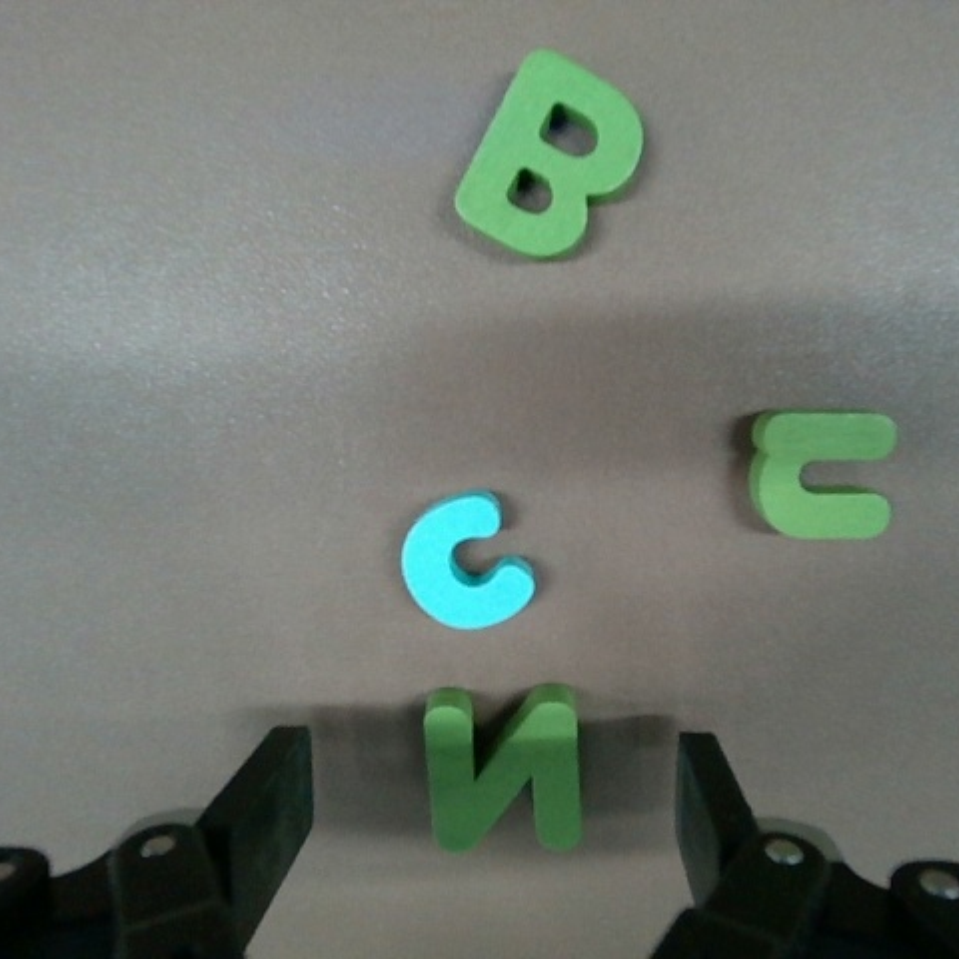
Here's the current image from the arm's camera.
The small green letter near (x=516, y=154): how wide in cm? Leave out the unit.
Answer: 2.4
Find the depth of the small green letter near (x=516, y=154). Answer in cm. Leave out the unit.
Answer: 13.1
